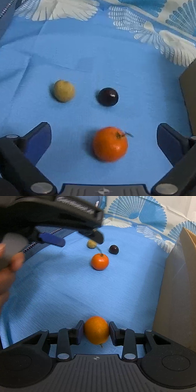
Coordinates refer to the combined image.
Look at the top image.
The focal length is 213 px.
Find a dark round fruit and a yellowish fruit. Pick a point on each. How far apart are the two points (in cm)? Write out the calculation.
Dark round fruit: pixel (108, 96), depth: about 27.6 cm
Yellowish fruit: pixel (63, 91), depth: about 24.8 cm
Gap across the image: about 5.4 cm
Depth gap = 27.6 - 24.8 = 2.8 cm
Straight-line distance = sqrt(gap across the image^2 + depth gap^2) = sqrt(5.4^2 + 2.8^2) = 6.1 cm
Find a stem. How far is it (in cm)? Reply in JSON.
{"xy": [121, 135], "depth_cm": 21.7}
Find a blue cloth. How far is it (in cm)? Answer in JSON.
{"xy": [82, 67], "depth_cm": 31.5}
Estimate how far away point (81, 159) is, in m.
0.212
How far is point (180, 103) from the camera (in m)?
0.354
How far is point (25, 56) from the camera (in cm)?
28.4
